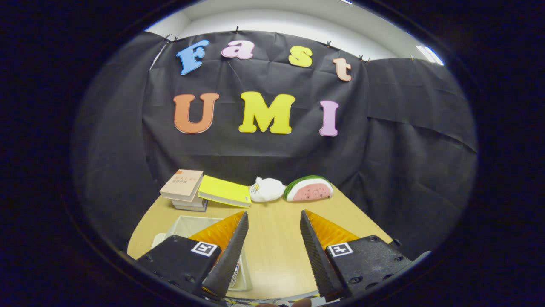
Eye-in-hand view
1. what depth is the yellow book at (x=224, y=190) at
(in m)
~0.605m.
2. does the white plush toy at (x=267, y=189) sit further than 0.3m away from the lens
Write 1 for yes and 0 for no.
1
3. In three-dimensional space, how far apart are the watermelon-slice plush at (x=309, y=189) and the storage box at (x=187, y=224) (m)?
~0.581m.
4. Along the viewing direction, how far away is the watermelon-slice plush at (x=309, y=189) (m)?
~0.677m.
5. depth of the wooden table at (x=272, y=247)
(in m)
~0.382m.
